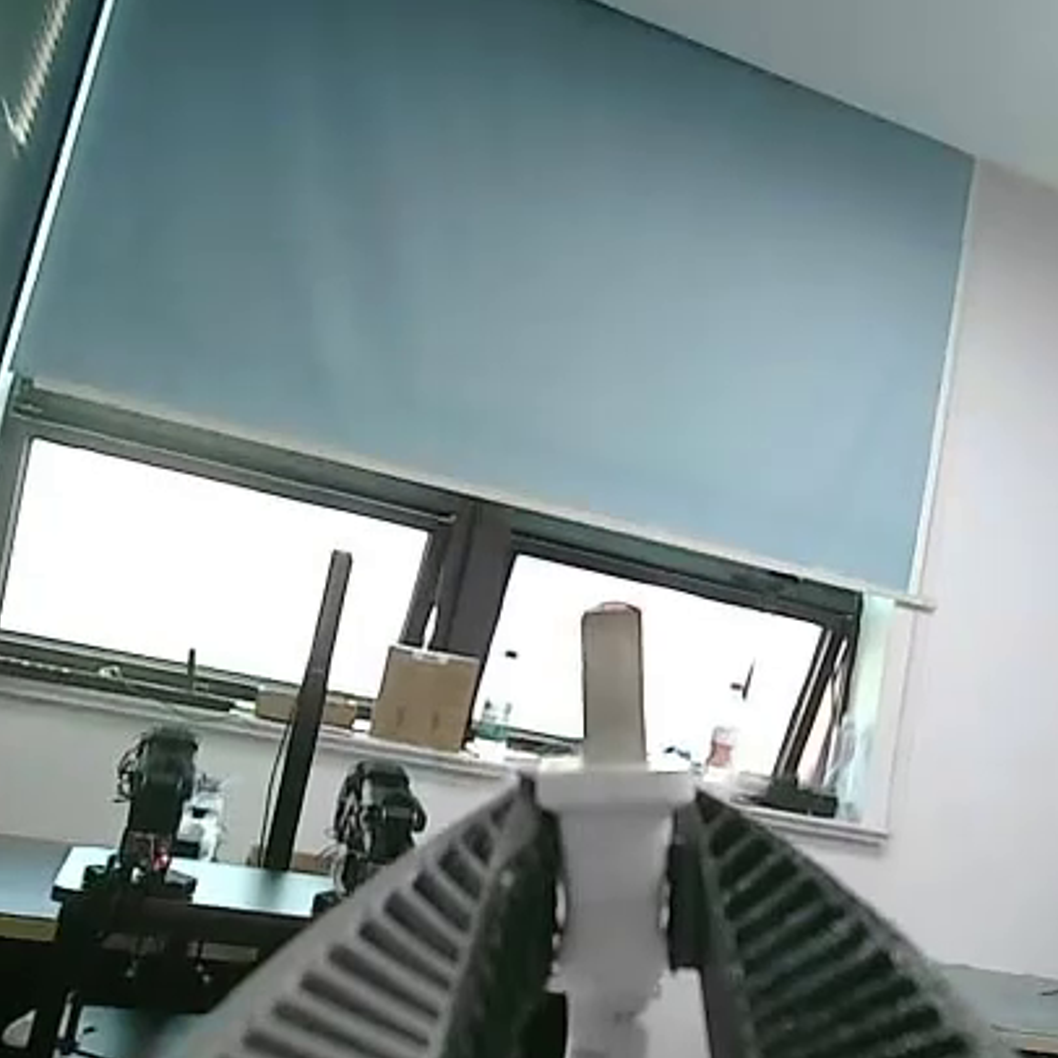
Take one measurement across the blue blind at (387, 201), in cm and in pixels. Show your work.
Physical size ~ 170.7 cm
Endpoints: (84, 128), (948, 337)
Size in pixels = sqrt((948 - 84)**2 + (337 - 128)**2) = 889 px
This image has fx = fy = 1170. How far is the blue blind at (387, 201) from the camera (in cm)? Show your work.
Distance from the camera = focal length * physical size / size in pixels = 1170 * 170.7 / 889 = 224.7 cm
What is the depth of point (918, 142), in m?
2.551
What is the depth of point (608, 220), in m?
2.282
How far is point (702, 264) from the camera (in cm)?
235.2
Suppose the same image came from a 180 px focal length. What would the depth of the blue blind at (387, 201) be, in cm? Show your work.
Distance from the camera = focal length * physical size / size in pixels = 180 * 170.7 / 889 = 34.6 cm
